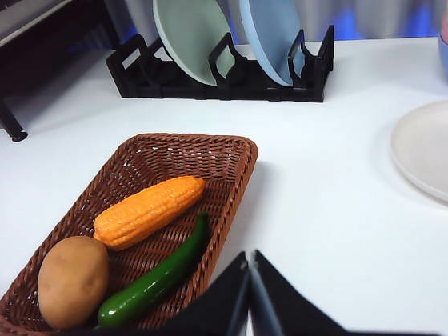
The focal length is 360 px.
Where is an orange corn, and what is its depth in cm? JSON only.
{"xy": [149, 210], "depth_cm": 40.1}
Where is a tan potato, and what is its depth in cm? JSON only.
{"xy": [72, 280], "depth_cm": 32.8}
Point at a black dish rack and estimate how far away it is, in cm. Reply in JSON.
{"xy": [221, 76], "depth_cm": 62.8}
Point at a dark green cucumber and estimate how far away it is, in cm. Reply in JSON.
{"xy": [157, 276], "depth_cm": 34.7}
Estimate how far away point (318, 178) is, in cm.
47.6
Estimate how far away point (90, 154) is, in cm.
59.3
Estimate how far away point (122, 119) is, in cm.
65.5
